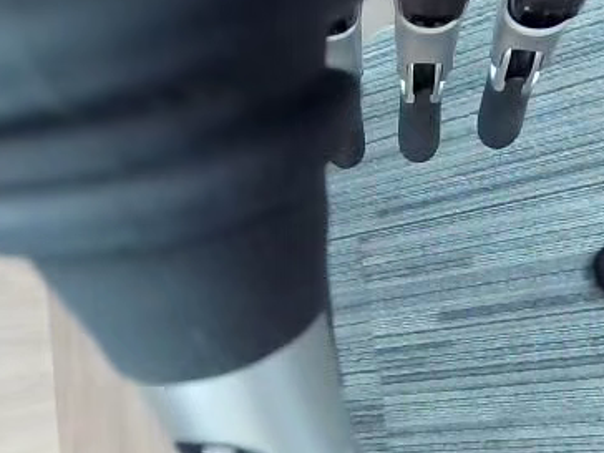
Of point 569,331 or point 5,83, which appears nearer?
point 5,83

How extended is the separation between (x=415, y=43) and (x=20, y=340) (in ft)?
2.512

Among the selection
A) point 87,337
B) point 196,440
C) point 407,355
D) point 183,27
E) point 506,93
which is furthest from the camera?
point 87,337

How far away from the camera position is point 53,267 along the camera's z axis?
5.9 cm

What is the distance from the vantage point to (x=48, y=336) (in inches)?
30.86

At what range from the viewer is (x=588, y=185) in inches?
21.11

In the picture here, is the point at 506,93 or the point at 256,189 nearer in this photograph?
the point at 256,189

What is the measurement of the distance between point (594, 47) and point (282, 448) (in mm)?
635

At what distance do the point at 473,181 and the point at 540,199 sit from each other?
8.0cm

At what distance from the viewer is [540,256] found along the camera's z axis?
548 mm

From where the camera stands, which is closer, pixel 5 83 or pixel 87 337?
pixel 5 83

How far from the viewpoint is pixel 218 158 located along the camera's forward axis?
5.1cm

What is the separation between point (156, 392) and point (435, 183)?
23.07 inches

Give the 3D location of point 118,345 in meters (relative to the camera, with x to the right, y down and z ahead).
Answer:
(-0.022, 0.015, 0.064)

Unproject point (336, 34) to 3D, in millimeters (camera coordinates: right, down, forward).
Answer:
(9, -46, 125)

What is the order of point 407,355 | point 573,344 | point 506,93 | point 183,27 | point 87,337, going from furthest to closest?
1. point 87,337
2. point 407,355
3. point 573,344
4. point 506,93
5. point 183,27

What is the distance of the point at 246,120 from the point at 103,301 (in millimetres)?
27

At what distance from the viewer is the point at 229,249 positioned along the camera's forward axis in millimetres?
56

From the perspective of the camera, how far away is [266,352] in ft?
0.206

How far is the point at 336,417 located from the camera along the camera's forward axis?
0.072m

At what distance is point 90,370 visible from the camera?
0.742m

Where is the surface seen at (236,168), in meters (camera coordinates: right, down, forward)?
(-0.006, -0.006, 0.052)
